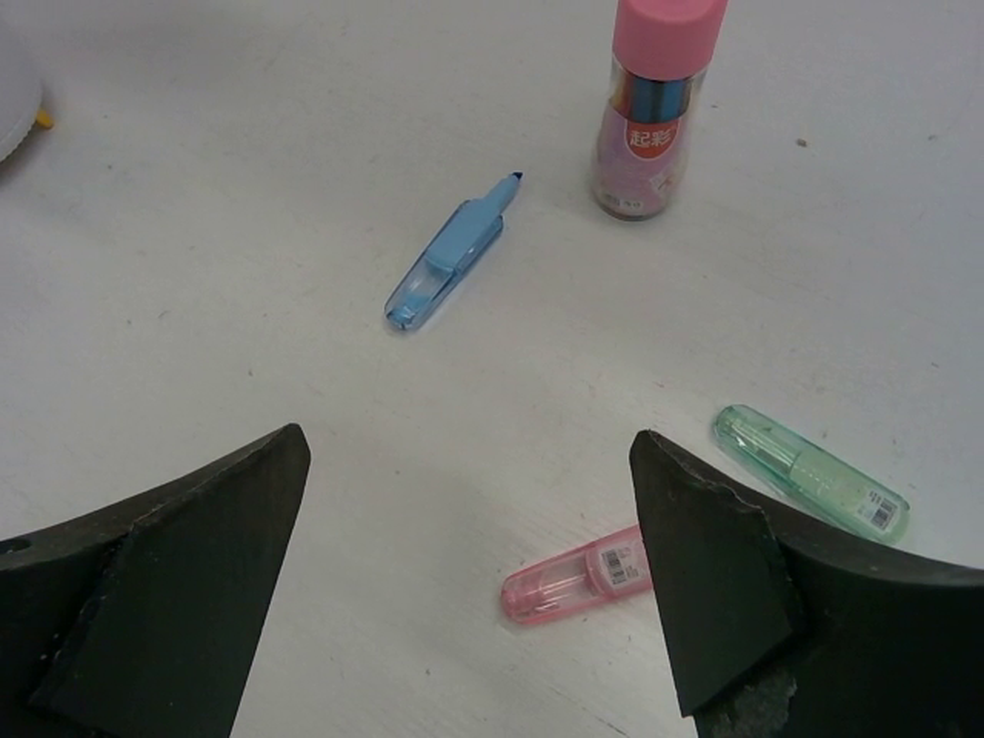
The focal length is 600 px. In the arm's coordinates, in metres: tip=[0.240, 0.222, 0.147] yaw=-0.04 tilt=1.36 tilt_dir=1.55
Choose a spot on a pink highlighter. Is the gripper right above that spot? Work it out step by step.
Pink highlighter: at (606, 569)
Going straight down, the gripper lands at: (501, 550)
Offset right in the image ≈ 0.043 m
Offset up in the image ≈ -0.011 m
Image right, in the arm's axes = (cos(yaw), sin(yaw)) = (cos(-0.04), sin(-0.04)) = (0.999, -0.040)
Image up, in the arm's axes = (-sin(yaw), cos(yaw)) = (0.040, 0.999)
Move = offset right · image right + offset up · image up = 0.043 · (0.999, -0.040) + (-0.011) · (0.040, 0.999) = (0.043, -0.013) m
New position = tip + move = (0.240, 0.222) + (0.043, -0.013) = (0.283, 0.209) m
Length of the move = √(0.043² + (-0.013)²) = 0.045 m
Lined up (within 0.02 m)? 0.045 ≥ 0.02, so no
